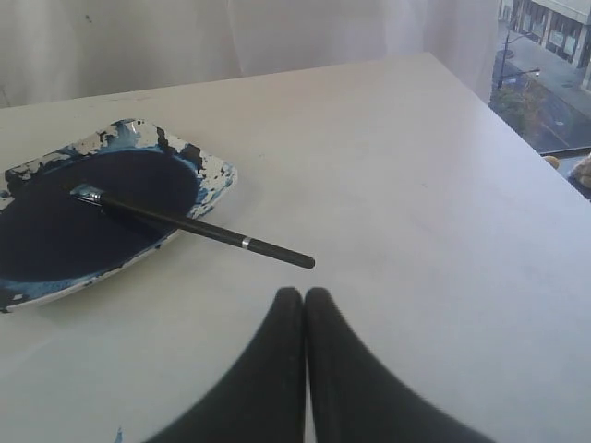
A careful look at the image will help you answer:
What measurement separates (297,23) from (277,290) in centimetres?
53.2

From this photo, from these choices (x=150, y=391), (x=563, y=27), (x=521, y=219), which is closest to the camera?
(x=150, y=391)

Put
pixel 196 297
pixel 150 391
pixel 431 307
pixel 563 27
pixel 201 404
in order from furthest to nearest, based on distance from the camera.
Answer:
1. pixel 563 27
2. pixel 196 297
3. pixel 431 307
4. pixel 150 391
5. pixel 201 404

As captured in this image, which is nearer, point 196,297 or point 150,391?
point 150,391

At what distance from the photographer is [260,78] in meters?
0.713

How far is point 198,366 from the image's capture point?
29.4 cm

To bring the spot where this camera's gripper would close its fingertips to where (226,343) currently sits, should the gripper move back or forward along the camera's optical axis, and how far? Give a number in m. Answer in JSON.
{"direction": "forward", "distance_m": 0.186}

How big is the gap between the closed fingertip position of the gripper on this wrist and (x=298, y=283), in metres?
0.227

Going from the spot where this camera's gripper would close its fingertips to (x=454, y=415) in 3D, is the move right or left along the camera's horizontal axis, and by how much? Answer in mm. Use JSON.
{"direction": "right", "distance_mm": 86}

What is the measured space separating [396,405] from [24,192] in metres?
0.507

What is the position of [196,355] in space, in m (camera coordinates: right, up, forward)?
(-0.065, -0.101, 0.301)

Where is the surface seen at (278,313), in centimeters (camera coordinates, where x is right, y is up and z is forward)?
(-0.4, -2.5, 10.1)

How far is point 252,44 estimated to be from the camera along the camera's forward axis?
0.751 metres

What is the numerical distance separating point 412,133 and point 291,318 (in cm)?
45.5

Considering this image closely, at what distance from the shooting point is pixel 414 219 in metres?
0.395

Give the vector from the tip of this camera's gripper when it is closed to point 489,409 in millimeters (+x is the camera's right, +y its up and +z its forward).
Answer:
(106, -81, 134)

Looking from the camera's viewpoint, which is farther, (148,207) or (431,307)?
(148,207)

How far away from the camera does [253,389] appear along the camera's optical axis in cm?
7.4

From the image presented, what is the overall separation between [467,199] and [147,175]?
32.1 cm

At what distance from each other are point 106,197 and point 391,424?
0.421 metres

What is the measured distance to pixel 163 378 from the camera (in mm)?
289

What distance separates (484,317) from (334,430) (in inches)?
10.83

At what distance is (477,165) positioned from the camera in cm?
45.4

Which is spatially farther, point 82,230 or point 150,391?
point 82,230

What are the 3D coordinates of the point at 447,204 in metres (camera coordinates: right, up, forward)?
(0.135, -0.002, 0.407)

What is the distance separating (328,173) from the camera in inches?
18.46

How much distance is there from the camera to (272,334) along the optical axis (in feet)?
0.302
